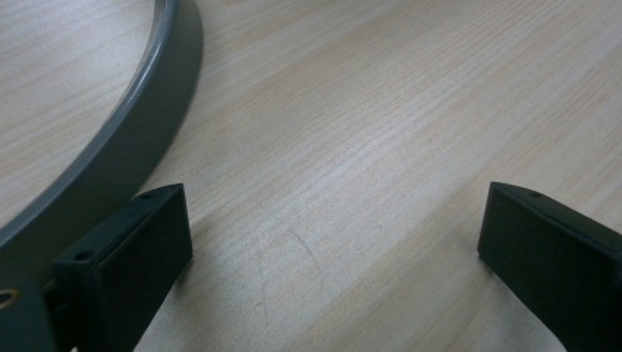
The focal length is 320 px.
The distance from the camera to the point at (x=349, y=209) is 4.2 in.
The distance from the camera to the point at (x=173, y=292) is 3.7 in.
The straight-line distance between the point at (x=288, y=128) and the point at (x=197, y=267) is 2.3 in.
